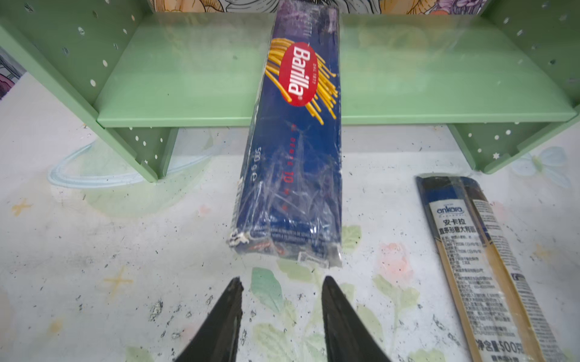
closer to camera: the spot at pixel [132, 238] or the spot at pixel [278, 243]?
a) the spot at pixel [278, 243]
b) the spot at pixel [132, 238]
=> a
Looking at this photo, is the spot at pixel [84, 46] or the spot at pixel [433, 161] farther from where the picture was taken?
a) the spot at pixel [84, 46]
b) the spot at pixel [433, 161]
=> b
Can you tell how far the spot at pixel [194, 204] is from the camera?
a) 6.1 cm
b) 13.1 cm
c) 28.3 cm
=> c
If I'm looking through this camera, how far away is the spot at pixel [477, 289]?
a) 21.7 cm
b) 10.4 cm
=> a
